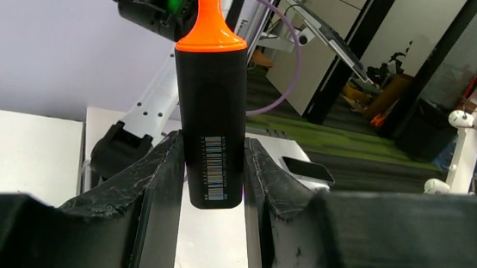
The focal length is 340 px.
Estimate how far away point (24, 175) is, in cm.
54.9
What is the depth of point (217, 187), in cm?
8.8
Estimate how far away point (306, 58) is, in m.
3.713
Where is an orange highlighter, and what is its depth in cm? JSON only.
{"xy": [211, 54], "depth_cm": 12.2}
